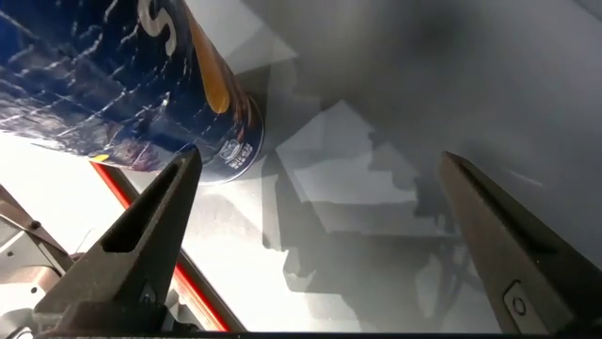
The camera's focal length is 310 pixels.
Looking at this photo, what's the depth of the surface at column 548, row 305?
~2.6 inches.
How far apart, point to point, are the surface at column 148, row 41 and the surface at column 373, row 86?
~6.4 inches.
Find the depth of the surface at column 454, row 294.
~7.2 inches.
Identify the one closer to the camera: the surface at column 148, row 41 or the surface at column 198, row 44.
The surface at column 148, row 41.
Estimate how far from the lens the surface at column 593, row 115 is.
~7.7 inches.
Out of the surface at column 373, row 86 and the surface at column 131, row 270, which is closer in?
The surface at column 131, row 270.
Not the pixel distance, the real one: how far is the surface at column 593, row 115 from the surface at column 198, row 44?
~9.4 inches.
